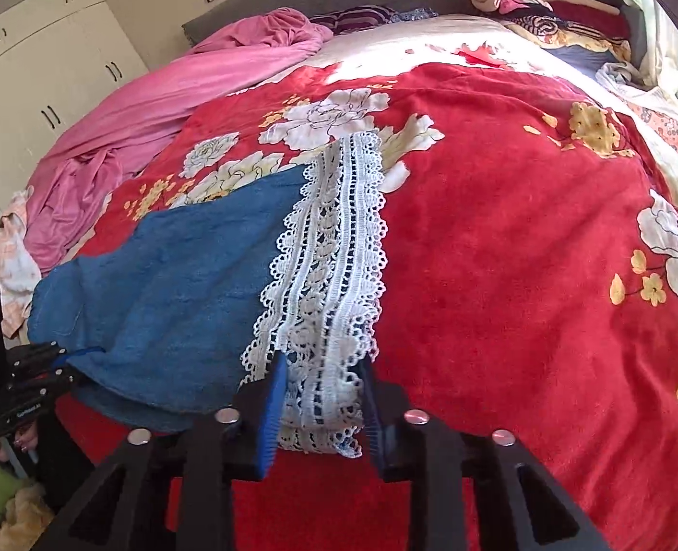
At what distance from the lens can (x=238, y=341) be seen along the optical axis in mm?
151

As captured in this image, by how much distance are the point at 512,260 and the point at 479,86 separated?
270 mm

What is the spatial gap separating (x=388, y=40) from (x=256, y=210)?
0.924 m

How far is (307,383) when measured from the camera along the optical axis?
0.382 feet

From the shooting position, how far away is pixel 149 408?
5.87 inches

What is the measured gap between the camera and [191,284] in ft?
0.633

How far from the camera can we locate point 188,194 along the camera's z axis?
32.2cm

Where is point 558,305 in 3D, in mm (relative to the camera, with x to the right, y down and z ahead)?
(105, 13, 112)

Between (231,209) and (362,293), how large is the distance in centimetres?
14.6

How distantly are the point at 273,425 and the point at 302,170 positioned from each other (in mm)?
192

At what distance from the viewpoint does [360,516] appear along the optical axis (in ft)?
0.308

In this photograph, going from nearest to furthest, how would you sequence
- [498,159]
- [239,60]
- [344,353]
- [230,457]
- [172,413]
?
1. [230,457]
2. [344,353]
3. [172,413]
4. [498,159]
5. [239,60]

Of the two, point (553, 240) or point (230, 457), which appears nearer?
point (230, 457)

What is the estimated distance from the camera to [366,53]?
22.17 inches

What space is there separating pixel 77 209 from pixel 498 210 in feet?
2.879

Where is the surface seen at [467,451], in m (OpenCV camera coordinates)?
(0.036, 0.048, 0.065)

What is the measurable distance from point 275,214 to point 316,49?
1160mm

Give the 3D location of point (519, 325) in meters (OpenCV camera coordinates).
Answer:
(0.083, 0.022, 0.115)

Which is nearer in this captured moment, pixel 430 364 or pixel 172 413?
pixel 430 364

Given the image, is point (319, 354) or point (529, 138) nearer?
point (319, 354)

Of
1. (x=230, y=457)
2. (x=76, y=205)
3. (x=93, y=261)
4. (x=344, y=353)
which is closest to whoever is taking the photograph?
(x=230, y=457)

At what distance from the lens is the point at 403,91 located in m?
0.298

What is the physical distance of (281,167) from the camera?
0.288m
